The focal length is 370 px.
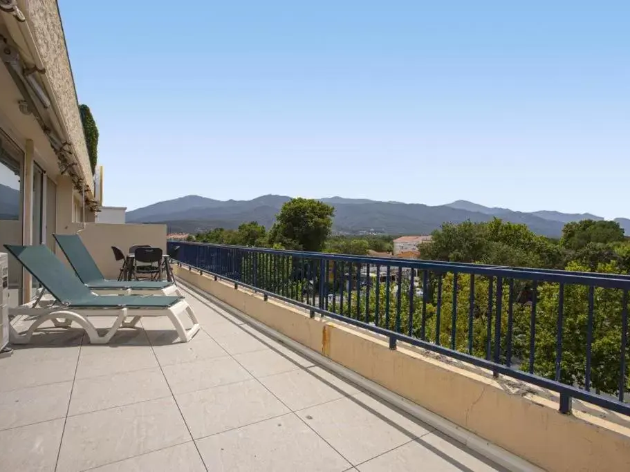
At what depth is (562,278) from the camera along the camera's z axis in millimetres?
2055

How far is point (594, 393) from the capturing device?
1806 millimetres

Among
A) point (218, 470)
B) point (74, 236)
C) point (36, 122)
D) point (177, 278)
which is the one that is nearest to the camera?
point (218, 470)

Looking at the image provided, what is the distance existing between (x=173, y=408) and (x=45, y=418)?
0.80 meters

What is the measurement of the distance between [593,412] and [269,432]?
180cm

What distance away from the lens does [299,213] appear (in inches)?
1836

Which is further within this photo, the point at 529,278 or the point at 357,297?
the point at 357,297

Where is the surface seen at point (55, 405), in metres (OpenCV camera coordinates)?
(-1.85, 1.21, 2.67)

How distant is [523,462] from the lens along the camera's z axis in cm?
200

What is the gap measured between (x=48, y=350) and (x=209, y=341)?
162cm

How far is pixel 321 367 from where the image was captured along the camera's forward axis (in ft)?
11.6

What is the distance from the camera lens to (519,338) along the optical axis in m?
29.2

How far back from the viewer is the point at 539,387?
2.17 meters

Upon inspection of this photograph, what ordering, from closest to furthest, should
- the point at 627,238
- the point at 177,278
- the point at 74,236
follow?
1. the point at 74,236
2. the point at 177,278
3. the point at 627,238

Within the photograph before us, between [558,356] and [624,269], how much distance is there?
45.3m

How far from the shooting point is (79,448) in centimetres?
215

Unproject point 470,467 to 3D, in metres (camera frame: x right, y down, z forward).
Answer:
(0.85, 1.26, 2.04)

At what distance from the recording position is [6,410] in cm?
257

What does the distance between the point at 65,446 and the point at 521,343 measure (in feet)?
100.0

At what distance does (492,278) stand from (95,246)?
34.1 ft

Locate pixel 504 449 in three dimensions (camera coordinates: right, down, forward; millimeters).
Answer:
(1071, 1208, 2114)

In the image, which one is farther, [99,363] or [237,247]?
[237,247]

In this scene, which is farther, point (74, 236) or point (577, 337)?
point (577, 337)
